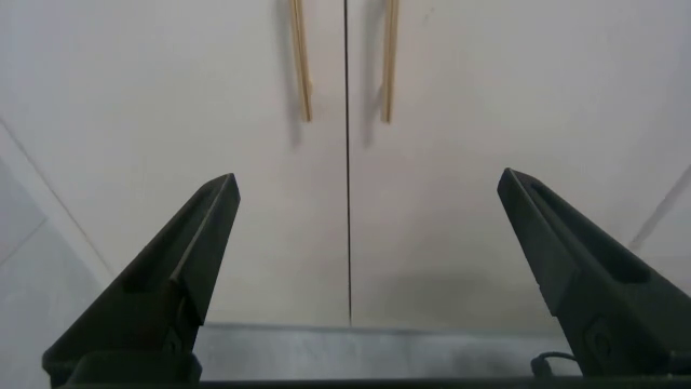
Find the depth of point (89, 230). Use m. 0.526 metres.
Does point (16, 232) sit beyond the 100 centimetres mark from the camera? No.
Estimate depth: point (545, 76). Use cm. 35.0 centimetres.
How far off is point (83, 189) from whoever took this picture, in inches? 18.5 inches.
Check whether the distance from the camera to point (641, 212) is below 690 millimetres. Yes.
